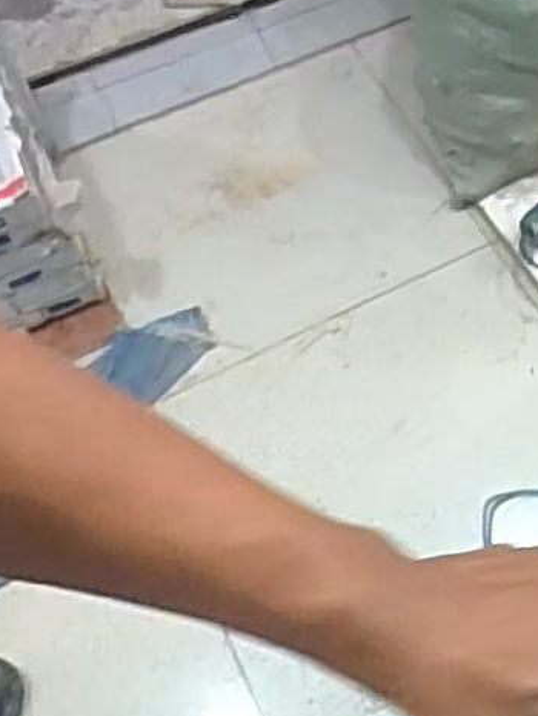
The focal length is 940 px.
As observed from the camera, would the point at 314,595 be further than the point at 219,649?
No

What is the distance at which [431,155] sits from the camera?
145.3 centimetres

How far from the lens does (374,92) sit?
1550 millimetres

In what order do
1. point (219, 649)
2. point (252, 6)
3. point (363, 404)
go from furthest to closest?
point (252, 6) > point (363, 404) > point (219, 649)

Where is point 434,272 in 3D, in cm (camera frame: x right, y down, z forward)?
(25.4, -13.1, 142.4)

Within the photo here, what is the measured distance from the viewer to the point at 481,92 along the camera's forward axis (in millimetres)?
1319

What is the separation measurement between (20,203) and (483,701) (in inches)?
40.57

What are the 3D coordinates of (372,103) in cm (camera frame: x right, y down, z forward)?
(17.1, -42.2, 152.9)

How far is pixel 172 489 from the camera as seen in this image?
12.96 inches

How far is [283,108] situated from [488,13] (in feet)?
1.59

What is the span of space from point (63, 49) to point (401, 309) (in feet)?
2.48

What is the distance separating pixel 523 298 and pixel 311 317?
32.9 centimetres

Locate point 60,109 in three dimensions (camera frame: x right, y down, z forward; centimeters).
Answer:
(-34.5, -41.9, 162.1)

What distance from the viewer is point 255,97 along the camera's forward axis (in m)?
1.64

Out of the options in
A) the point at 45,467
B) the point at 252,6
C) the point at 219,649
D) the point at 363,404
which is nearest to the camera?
the point at 45,467

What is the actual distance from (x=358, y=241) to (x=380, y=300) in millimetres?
107

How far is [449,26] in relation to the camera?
4.133 feet

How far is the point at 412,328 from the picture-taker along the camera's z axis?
141.2 cm

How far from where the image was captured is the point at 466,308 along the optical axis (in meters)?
1.40

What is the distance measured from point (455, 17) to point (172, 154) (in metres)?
0.59

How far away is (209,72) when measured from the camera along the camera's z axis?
64.86 inches

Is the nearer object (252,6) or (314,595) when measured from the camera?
(314,595)
